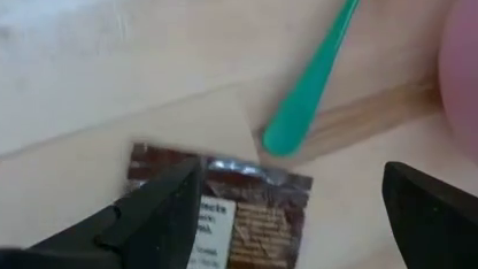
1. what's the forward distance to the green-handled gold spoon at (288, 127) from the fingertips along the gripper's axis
54 mm
